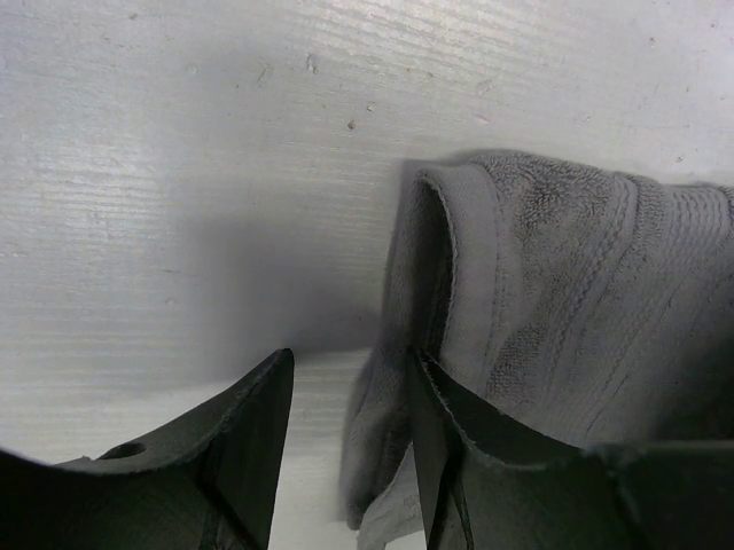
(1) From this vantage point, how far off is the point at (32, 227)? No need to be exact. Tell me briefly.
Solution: Estimated at 4 inches.
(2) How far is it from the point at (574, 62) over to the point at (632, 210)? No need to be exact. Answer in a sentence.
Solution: I'd say 2 inches.
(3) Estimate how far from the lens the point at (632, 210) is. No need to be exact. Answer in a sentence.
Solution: It's roughly 6 inches from the lens.
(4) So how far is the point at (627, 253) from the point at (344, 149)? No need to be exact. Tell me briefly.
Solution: Straight line: 4 inches.
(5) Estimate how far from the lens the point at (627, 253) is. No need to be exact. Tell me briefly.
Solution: Estimated at 6 inches.
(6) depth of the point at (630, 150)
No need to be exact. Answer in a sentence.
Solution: The camera is 6 inches from the point at (630, 150).
